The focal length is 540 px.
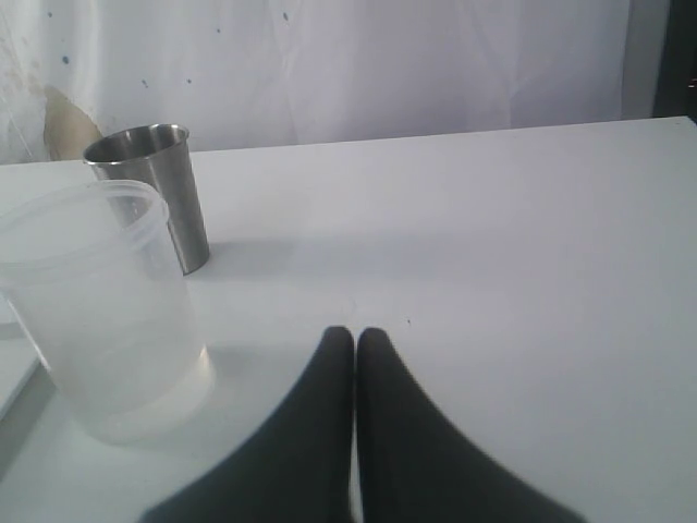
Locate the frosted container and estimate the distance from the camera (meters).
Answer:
(98, 315), 0.256 meters

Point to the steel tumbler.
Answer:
(164, 184)

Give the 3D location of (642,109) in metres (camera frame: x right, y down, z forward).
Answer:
(0.384, -0.170, 0.707)

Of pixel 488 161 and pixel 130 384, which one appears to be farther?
pixel 488 161

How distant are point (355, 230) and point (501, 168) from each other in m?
0.198

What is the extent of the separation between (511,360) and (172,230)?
11.42 inches

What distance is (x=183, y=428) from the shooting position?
0.323 metres

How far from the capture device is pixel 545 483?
0.861ft

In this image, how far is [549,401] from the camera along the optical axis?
30.5 centimetres

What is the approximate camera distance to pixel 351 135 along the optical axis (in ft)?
2.499

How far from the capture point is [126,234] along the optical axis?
25.4 centimetres

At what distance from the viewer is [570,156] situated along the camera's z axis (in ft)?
1.976

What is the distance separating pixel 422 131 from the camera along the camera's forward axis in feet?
2.449

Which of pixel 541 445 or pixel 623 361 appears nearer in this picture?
pixel 541 445

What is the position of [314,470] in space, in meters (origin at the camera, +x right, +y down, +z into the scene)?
(-0.004, 0.028, 0.067)

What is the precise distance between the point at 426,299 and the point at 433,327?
0.034 meters

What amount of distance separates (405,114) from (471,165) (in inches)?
6.29

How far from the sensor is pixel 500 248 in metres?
0.451

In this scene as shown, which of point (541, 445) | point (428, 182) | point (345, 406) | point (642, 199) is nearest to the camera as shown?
point (345, 406)
